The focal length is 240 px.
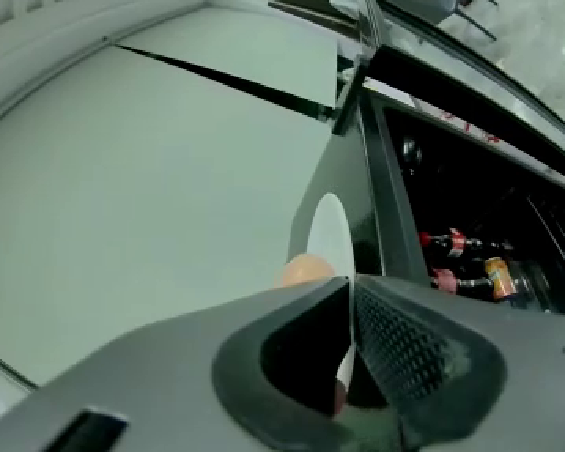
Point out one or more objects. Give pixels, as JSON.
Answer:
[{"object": "plate", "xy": [326, 230]}]

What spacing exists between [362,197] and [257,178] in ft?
3.052

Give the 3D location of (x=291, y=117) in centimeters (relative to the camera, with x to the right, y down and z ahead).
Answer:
(3.7, -68.4, 142.7)

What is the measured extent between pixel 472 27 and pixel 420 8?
0.768 meters

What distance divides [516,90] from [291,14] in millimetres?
3002

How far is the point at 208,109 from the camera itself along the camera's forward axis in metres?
1.256

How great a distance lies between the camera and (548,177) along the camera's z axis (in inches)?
11.61

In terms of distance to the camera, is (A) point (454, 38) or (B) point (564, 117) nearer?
(A) point (454, 38)

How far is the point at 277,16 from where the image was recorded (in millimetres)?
2328

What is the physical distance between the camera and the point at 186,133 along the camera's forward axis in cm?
111.3

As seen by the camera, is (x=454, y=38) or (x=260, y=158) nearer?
(x=454, y=38)

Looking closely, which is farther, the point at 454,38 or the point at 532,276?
the point at 532,276

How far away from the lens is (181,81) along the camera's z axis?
52.75 inches

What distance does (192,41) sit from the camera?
1621 millimetres

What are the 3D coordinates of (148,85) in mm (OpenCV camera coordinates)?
(-834, -754, 1228)

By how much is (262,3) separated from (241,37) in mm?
1046

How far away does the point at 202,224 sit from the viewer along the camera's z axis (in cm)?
89.2

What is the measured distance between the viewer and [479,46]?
39.25 inches
